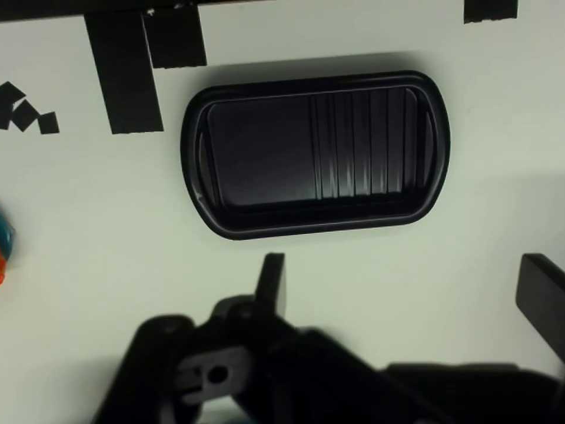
the black tray len = 26 centimetres
width of the black tray = 15 centimetres
distance from camera to the black tray = 44 centimetres
